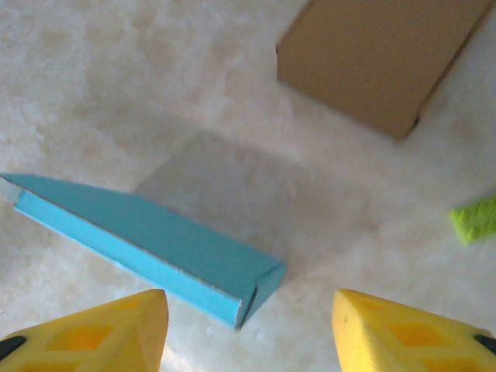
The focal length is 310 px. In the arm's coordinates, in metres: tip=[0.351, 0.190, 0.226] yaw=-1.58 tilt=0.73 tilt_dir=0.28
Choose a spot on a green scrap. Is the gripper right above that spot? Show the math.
Green scrap: at (474, 219)
Spot straight below the gripper: (302, 277)
Error right in the image ≈ 0.155 m
Error up in the image ≈ 0.049 m
Image right, in the arm's axes = (cos(yaw), sin(yaw)) = (cos(-1.58), sin(-1.58)) = (-0.009, -1.000)
Image up, in the arm's axes = (-sin(yaw), cos(yaw)) = (1.000, -0.009)
Move = error right × image right + error up × image up = 0.155 × (-0.009, -1.000) + 0.049 × (1.000, -0.009) = (0.048, -0.155) m
Goal = tip + move = (0.351, 0.190) + (0.048, -0.155) = (0.399, 0.035) m
Length of the move = √(0.048² + (-0.155)²) = 0.162 m
Lined up (within 0.02 m)? 0.162 ≥ 0.02, so no
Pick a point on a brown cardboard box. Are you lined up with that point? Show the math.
Brown cardboard box: at (372, 62)
Spot straight below the gripper: (302, 277)
Error right in the image ≈ 0.075 m
Error up in the image ≈ 0.190 m
Image right, in the arm's axes = (cos(yaw), sin(yaw)) = (cos(-1.58), sin(-1.58)) = (-0.009, -1.000)
Image up, in the arm's axes = (-sin(yaw), cos(yaw)) = (1.000, -0.009)
Move = error right × image right + error up × image up = 0.075 × (-0.009, -1.000) + 0.190 × (1.000, -0.009) = (0.189, -0.077) m
Goal = tip + move = (0.351, 0.190) + (0.189, -0.077) = (0.540, 0.113) m
Length of the move = √(0.189² + (-0.077)²) = 0.204 m
Lined up (within 0.02 m)? 0.204 ≥ 0.02, so no
